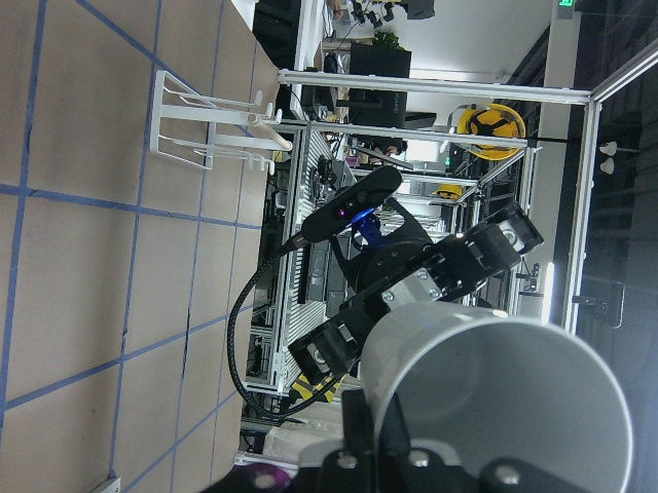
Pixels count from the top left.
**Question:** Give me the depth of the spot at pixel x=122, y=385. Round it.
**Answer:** About 0.77 meters.

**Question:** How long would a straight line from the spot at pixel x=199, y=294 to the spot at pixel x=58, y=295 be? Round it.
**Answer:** About 0.45 meters.

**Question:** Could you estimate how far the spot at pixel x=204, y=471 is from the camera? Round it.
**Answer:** About 1.19 meters.

